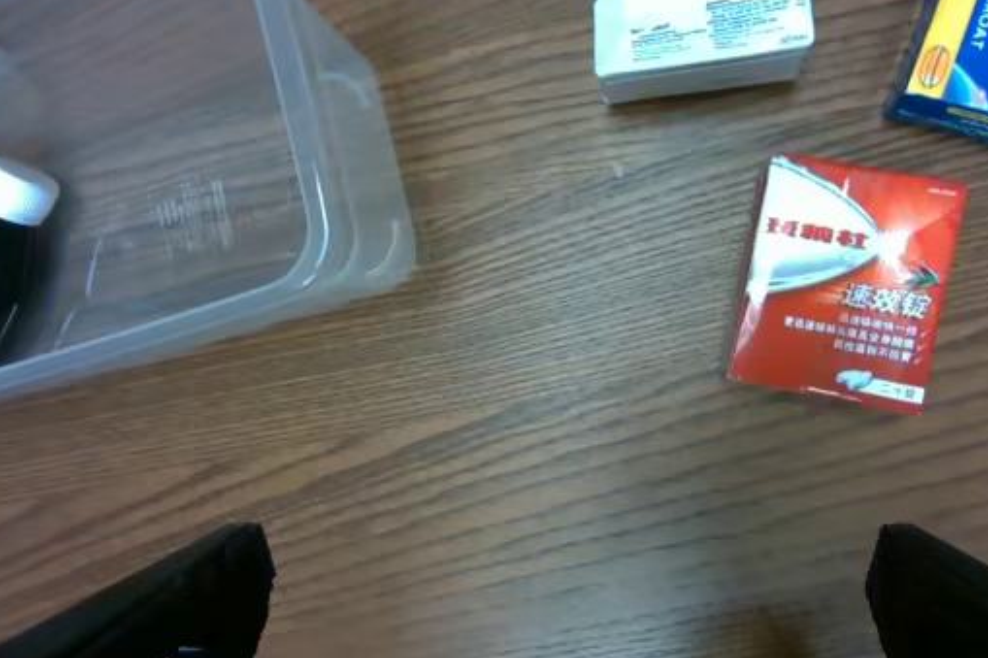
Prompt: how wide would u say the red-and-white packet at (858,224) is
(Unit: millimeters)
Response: My estimate is 70 mm.

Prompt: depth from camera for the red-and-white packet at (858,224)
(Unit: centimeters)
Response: Roughly 23.2 cm from the viewpoint.

